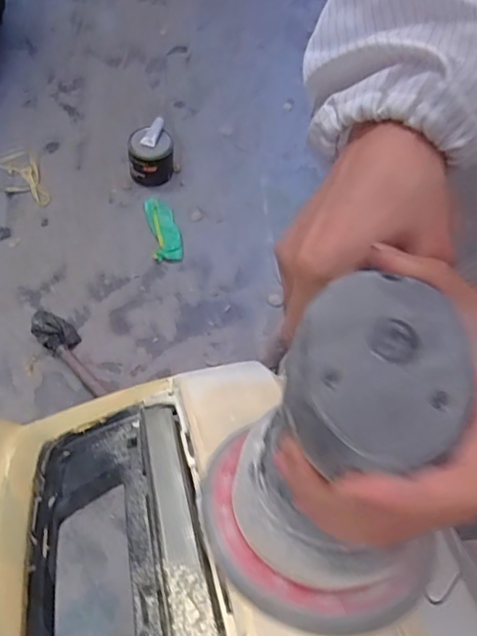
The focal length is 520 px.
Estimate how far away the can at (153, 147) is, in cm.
182.6
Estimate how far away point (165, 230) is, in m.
1.728
